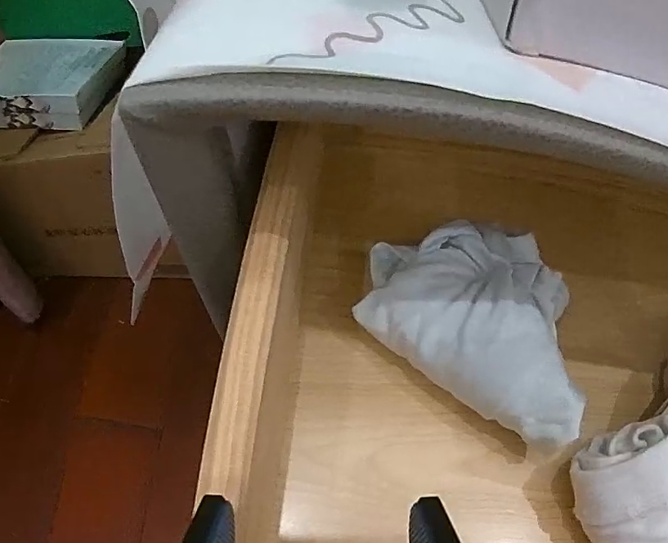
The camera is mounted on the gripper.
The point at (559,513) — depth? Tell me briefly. The range from the camera to the point at (559,513) is 19 cm.
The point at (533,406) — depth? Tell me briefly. The range from the camera to the point at (533,406) is 19 cm.
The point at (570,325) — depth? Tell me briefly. The range from the camera to the point at (570,325) is 25 cm.
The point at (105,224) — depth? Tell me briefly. The range from the camera to the point at (105,224) is 53 cm.
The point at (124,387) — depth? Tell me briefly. The range from the camera to the point at (124,387) is 56 cm.
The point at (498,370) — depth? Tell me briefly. The range from the camera to the point at (498,370) is 19 cm.
